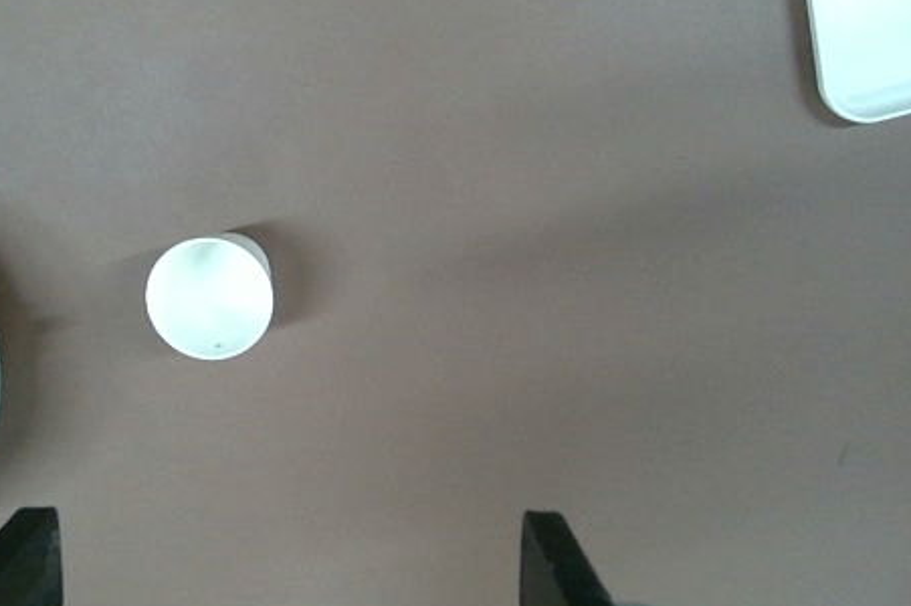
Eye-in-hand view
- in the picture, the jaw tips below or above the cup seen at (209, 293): below
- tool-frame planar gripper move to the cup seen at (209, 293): 7.5cm left, 0.8cm up
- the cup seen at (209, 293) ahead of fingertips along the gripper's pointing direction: 34.4cm
